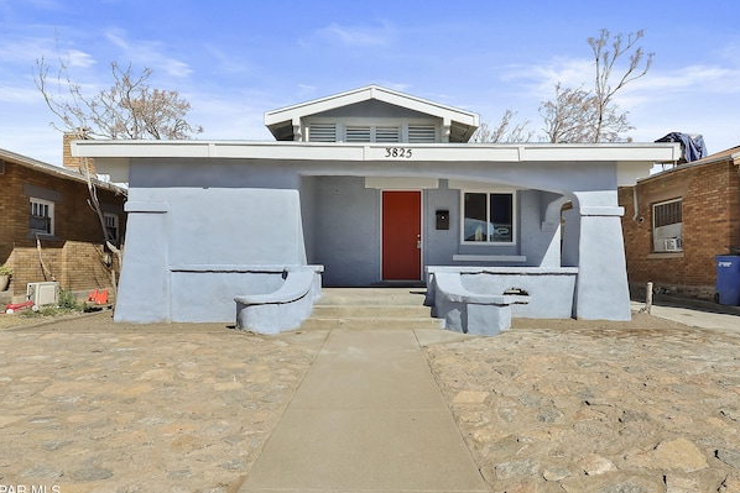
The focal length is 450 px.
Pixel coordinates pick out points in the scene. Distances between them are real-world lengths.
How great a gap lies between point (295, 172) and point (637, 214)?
12695 mm

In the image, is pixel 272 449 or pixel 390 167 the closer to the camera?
pixel 272 449

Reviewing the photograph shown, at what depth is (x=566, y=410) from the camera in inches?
159

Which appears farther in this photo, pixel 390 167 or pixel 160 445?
pixel 390 167

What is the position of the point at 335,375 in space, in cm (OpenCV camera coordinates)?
(-39, 149, 520)

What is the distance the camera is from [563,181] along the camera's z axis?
9.24 meters

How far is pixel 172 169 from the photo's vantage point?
9.14m

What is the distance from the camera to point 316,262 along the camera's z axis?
11.7m

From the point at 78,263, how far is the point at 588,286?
14.3m

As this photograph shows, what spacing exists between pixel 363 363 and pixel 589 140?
83.0 feet

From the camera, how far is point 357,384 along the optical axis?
15.9 ft

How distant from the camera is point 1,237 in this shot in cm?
1154

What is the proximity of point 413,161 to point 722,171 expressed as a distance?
9.53 metres

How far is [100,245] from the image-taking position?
1525cm

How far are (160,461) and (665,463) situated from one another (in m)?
3.46

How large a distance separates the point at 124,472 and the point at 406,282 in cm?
935

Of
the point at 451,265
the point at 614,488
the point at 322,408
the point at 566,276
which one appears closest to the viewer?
the point at 614,488

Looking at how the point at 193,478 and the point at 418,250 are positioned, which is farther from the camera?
the point at 418,250

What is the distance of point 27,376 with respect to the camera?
515cm

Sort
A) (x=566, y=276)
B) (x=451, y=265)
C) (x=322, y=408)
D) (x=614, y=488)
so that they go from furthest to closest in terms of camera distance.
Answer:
1. (x=451, y=265)
2. (x=566, y=276)
3. (x=322, y=408)
4. (x=614, y=488)

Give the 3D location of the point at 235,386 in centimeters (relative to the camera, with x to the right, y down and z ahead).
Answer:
(-143, 149, 479)

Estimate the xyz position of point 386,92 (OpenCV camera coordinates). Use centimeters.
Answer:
(45, -413, 1205)

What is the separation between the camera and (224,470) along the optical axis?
2.98 meters
